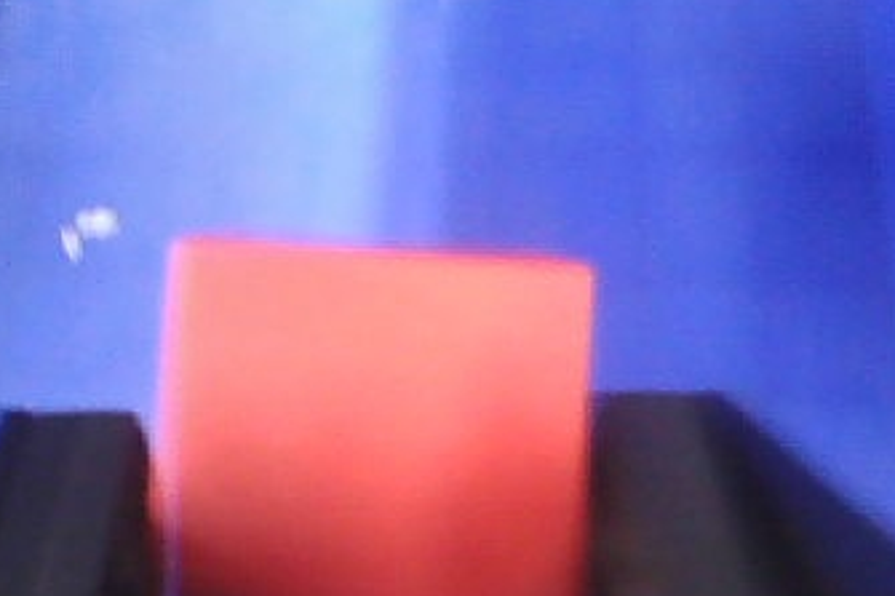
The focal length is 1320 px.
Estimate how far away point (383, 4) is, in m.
0.379
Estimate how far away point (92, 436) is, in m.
0.101
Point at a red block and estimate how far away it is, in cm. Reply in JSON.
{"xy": [372, 458], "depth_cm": 10.4}
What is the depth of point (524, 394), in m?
0.103
